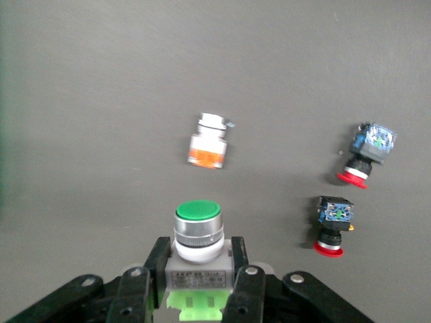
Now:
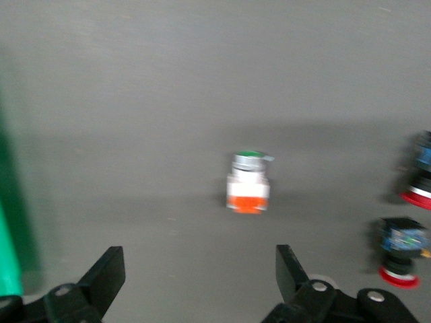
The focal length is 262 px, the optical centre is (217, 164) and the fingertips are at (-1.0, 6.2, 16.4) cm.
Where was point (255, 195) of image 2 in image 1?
[214, 151]
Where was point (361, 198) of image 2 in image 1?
[304, 174]
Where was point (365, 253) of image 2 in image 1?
[303, 227]
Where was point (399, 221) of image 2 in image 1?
[333, 198]
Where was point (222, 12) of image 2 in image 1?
out of view
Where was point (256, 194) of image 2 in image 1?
[215, 151]
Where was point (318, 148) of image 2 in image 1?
[273, 123]
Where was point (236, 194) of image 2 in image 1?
[198, 148]
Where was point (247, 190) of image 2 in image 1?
[207, 145]
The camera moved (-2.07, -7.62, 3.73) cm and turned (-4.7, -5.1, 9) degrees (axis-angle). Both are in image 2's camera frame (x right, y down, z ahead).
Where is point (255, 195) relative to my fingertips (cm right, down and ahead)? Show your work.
Same point in image 1: (214, 151)
Lens distortion: small
Without the rotation = (214, 151) rotated by (4.7, 5.1, -9) degrees = (234, 128)
Disparity in y = 128 - 195 = -67 px
Pixels from centre = 128 - 164 = -36 px
Depth = (focal length × move down - pixels from centre × move ahead) / disparity = (262 × (-7.62) - (-36) × 3.73) / (-67) = (-1996.44 - (-134.28)) / (-67) = -1862.16 / (-67) = 27.8 cm
Right of the camera = (x - centre x) × depth / focal length = (255 - 217) × 27.8 / 262 = 4.0 cm
Down from the camera = (y - centre y) × depth / focal length = (195 - 164) × 27.8 / 262 = 3.3 cm
Offset = (right, down, depth) - fingertips = (4.0, 3.3, 27.8) - (-1.0, 6.2, 16.4) = (5.0, -2.9, 11.4) cm
Between the fingers? no
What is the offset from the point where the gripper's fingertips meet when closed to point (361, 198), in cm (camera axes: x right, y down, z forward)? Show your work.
Same point in image 1: (304, 174)
Lens distortion: small
Without the rotation = (304, 174) rotated by (4.7, 5.1, -9) degrees = (330, 136)
Disparity in y = 136 - 198 = -62 px
Pixels from centre = 136 - 164 = -28 px
Depth = (focal length × move down - pixels from centre × move ahead) / disparity = (262 × (-7.62) - (-28) × 3.73) / (-62) = (-1996.44 - (-104.44)) / (-62) = -1892 / (-62) = 30.5 cm
Right of the camera ≈ 16.9 cm
Down from the camera ≈ 4.1 cm
Offset = (right, down, depth) - fingertips = (16.9, 4.1, 30.5) - (-1.0, 6.2, 16.4) = (17.9, -2.1, 14.1) cm
Between the fingers? no
